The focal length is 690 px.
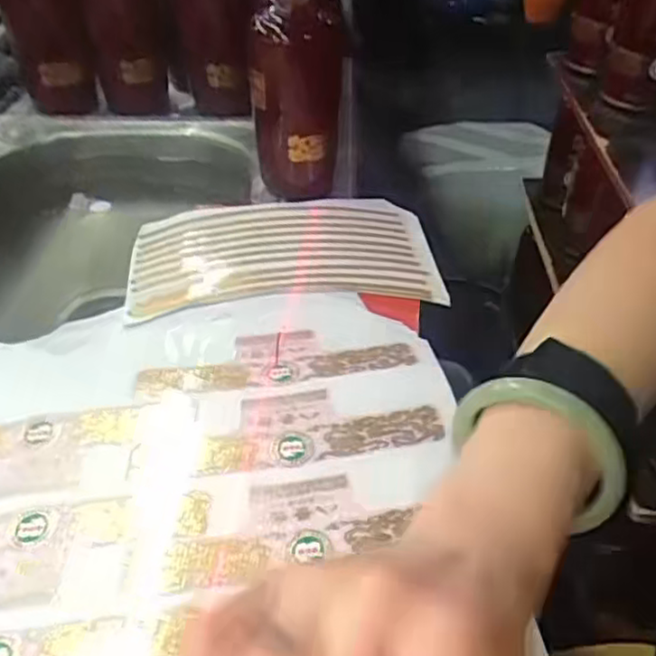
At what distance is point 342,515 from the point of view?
1.273ft

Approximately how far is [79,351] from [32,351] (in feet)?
0.10

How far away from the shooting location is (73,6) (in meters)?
0.75

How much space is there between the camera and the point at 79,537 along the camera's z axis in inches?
15.22

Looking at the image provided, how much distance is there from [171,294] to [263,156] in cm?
18.2

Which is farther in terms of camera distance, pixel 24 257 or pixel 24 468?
pixel 24 257

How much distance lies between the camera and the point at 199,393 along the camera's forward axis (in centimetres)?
45.4

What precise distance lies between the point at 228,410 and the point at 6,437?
13.3cm

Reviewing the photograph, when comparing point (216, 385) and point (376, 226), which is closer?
point (216, 385)

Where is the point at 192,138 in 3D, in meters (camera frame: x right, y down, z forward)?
(-0.157, -0.220, 0.792)

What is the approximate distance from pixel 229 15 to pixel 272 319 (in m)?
0.42

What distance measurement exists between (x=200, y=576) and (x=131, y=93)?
62.6 cm

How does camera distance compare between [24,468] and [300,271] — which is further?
[300,271]

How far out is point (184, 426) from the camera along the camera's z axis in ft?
1.44

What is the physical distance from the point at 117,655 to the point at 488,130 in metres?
1.26

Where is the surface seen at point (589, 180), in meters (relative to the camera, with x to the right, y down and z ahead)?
(0.340, -0.192, 0.866)

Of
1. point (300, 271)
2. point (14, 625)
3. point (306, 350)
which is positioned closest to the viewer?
point (14, 625)

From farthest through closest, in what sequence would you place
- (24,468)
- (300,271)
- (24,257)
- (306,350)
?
1. (24,257)
2. (300,271)
3. (306,350)
4. (24,468)

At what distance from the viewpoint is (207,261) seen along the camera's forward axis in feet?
1.87

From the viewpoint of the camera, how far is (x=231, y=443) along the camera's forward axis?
0.43 meters

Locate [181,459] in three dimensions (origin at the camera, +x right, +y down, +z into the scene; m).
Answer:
(-0.087, 0.077, 0.418)

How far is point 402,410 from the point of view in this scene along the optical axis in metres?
0.45

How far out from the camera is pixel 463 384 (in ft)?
3.83
